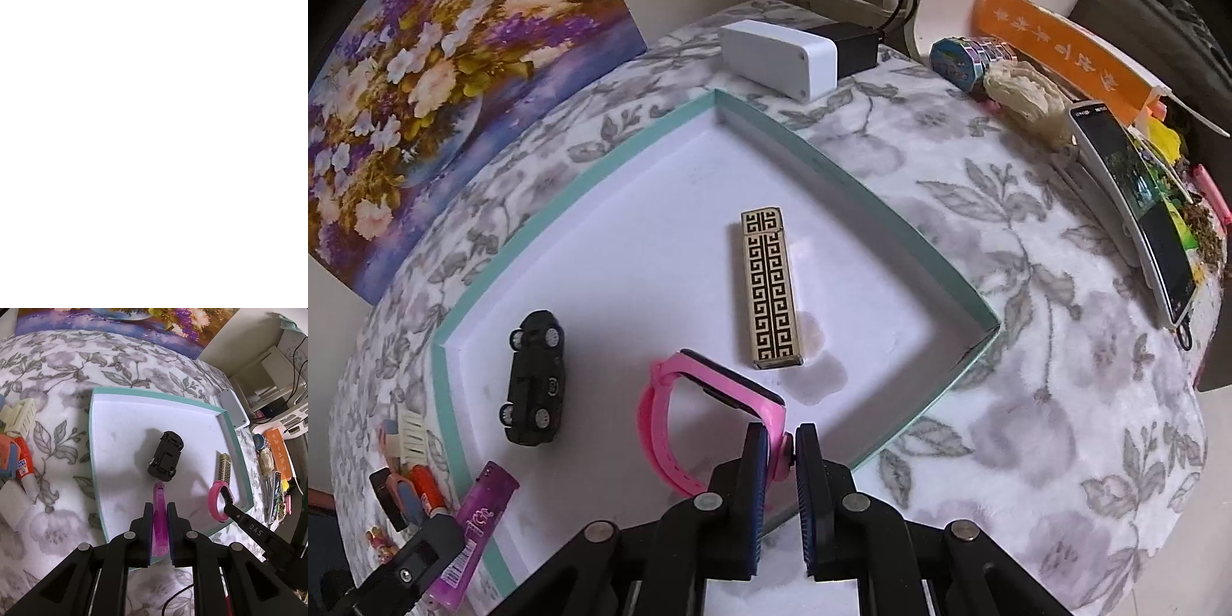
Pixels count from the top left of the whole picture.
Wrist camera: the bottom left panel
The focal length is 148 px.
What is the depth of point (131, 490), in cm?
18.5
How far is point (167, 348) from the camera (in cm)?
32.7
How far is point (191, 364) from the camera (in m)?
0.354
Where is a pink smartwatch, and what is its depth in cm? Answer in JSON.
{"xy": [213, 504], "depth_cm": 20.0}
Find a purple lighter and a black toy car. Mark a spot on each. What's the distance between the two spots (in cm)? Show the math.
Purple lighter: pixel (159, 515), depth ≈ 11.2 cm
Black toy car: pixel (166, 456), depth ≈ 18.9 cm
Gap across the image ≈ 5.3 cm
Depth gap = 18.9 - 11.2 = 7.7 cm
Total distance = √(gap across the image² + depth gap²) = √(5.3² + 7.7²) = 9.3 cm
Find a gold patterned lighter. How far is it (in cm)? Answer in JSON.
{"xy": [224, 467], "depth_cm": 26.2}
